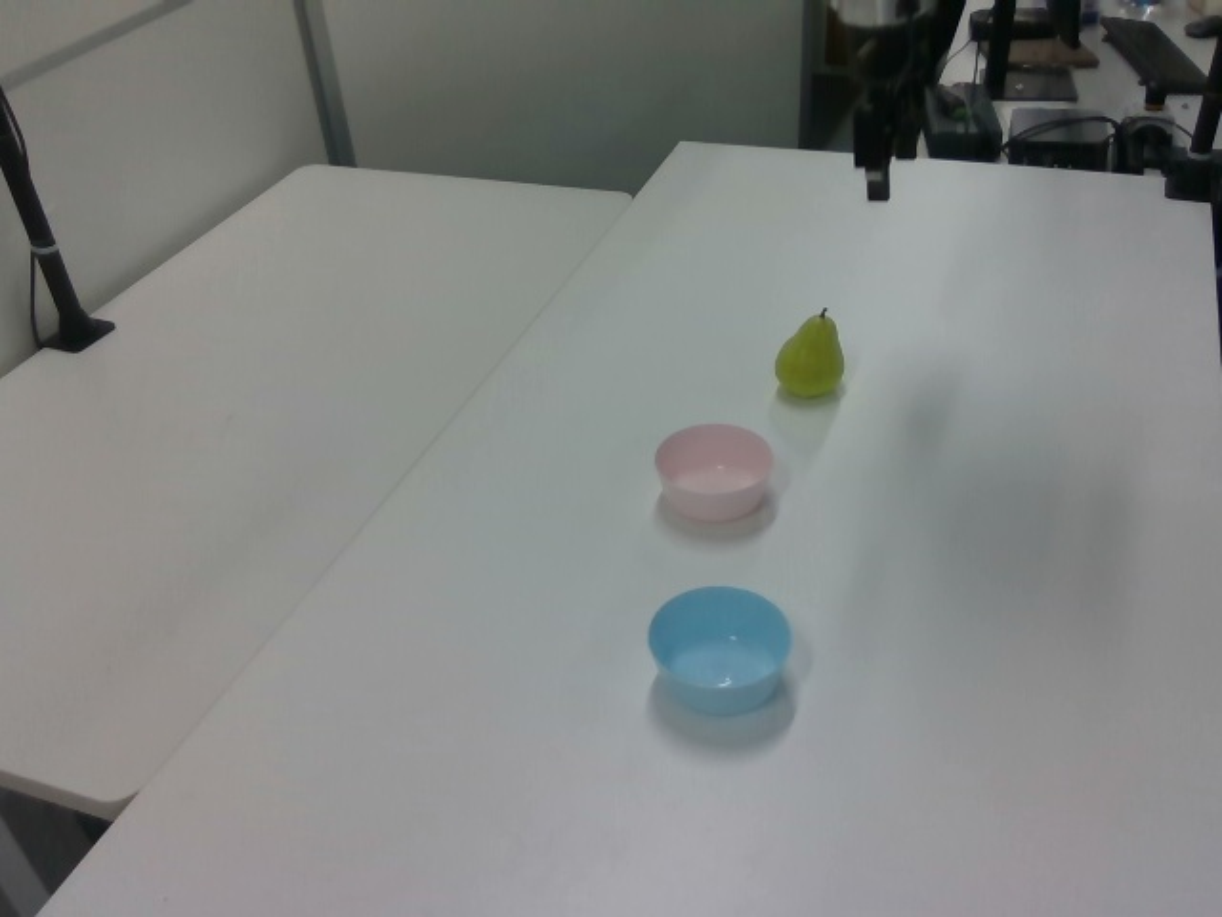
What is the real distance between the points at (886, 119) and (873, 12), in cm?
10.5
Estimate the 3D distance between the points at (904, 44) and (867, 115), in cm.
6.9
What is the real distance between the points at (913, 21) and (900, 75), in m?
0.051
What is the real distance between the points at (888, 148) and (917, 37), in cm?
10.2
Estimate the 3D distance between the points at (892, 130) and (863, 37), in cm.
9.2
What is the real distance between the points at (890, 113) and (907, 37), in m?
0.073
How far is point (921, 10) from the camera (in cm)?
105.2
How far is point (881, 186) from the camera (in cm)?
113.6
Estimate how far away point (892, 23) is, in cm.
105.0
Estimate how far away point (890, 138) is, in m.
1.117
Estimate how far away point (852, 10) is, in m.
1.057
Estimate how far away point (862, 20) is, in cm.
105.6
